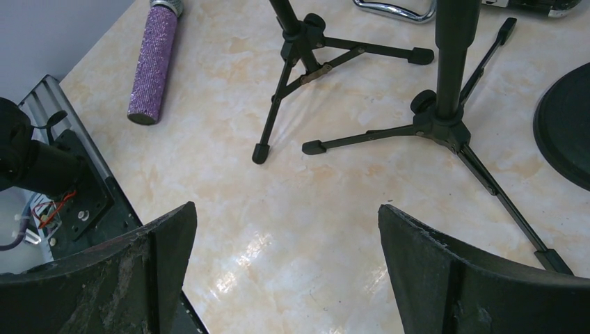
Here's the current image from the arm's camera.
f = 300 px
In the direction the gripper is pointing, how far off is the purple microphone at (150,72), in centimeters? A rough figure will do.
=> about 28 cm
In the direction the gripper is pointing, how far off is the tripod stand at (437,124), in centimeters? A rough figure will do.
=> about 9 cm
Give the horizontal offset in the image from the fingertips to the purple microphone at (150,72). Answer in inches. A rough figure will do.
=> left: 7 in
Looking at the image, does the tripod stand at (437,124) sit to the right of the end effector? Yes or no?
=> yes
